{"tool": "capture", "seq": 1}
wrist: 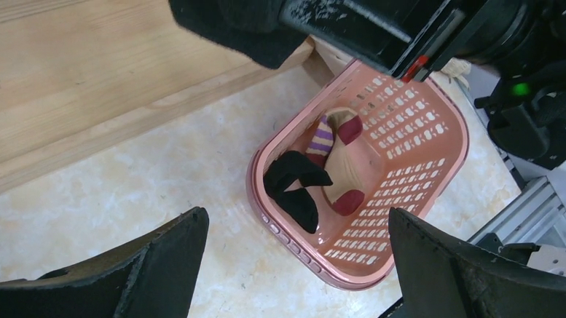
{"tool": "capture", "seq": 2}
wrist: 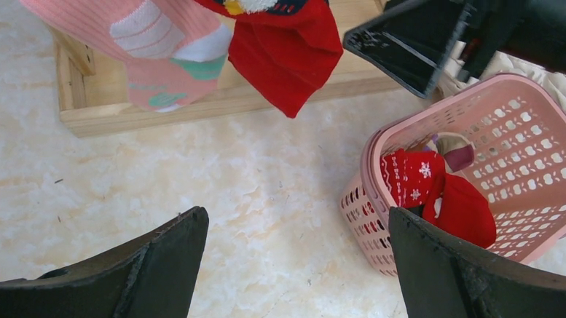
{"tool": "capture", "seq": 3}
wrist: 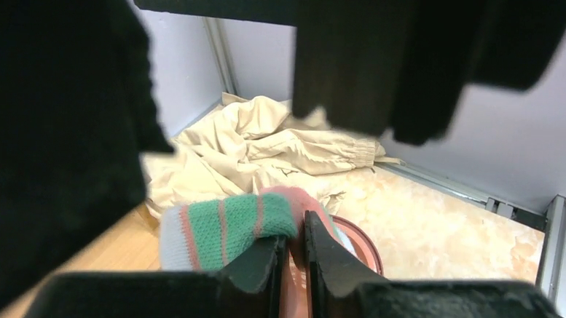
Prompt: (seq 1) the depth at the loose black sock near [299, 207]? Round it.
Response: 49cm

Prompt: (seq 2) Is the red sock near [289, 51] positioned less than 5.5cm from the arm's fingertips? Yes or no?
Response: no

